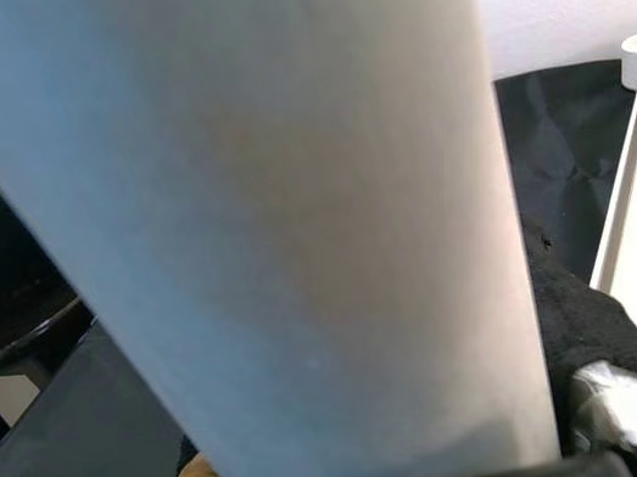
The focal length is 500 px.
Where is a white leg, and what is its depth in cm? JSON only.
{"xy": [264, 215], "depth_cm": 4.8}
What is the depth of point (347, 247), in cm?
5.1
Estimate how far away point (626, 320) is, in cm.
7.1
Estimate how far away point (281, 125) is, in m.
0.04
